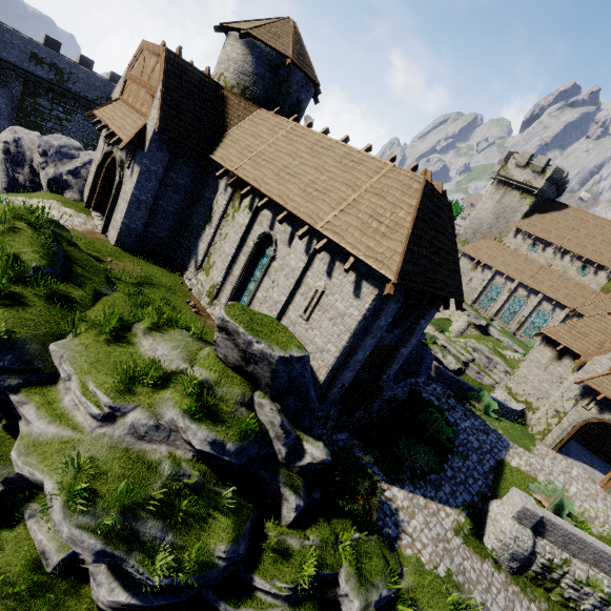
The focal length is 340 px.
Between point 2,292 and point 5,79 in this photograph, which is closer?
point 2,292

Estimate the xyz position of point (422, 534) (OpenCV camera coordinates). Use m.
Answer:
(4.44, 8.67, 12.98)

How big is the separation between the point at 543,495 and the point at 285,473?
14248 millimetres

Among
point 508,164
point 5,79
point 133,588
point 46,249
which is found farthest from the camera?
point 508,164

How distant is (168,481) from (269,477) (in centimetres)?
268

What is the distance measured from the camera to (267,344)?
897cm

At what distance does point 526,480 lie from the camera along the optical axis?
56.8 ft

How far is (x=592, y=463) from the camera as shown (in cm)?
2333

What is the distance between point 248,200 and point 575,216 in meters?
46.9

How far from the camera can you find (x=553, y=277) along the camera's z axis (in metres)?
39.9

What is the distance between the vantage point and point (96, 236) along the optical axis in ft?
54.5

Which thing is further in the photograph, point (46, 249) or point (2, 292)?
point (46, 249)

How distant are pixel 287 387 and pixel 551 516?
1383 centimetres

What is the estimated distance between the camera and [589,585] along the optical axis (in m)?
14.5

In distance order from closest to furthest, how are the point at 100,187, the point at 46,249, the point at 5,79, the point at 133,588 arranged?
the point at 133,588
the point at 46,249
the point at 100,187
the point at 5,79

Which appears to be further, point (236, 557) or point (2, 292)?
point (2, 292)

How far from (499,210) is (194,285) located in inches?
1784

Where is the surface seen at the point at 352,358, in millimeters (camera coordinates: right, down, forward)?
(1638, 1788, 11642)

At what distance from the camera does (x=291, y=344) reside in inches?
371

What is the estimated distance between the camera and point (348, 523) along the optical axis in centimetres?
1131

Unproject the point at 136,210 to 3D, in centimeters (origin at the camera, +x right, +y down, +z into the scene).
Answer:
(-810, -456, 1609)

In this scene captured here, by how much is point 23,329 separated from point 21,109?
1438 inches

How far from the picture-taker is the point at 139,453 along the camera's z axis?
845 centimetres
